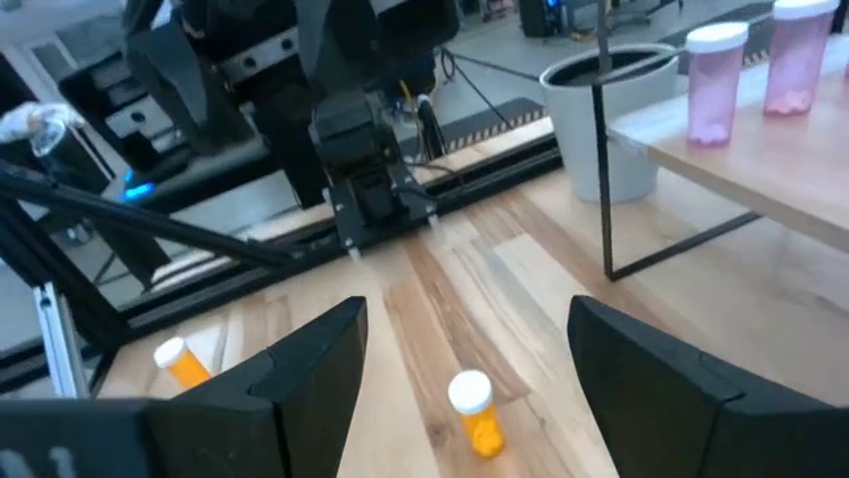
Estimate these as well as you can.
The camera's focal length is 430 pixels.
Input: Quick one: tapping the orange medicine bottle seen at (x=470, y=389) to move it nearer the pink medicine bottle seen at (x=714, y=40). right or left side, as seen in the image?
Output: left
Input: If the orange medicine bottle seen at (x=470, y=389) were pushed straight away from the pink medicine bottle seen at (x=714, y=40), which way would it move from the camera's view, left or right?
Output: left
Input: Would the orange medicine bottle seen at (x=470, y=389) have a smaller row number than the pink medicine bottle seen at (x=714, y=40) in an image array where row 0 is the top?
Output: no
